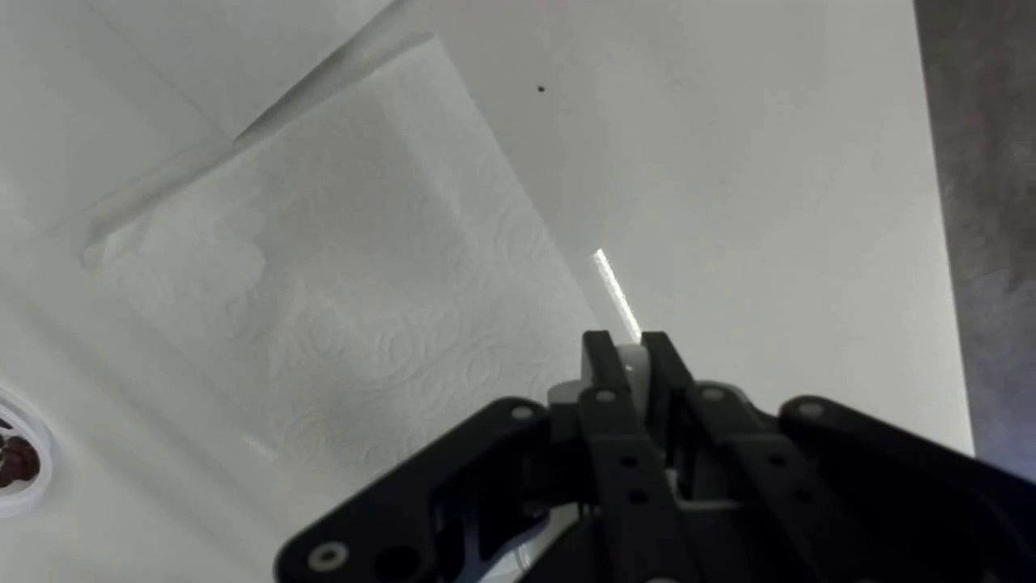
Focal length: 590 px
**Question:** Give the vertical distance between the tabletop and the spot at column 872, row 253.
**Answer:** Around 0.0 cm.

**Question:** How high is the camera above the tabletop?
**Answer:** Around 22.5 cm.

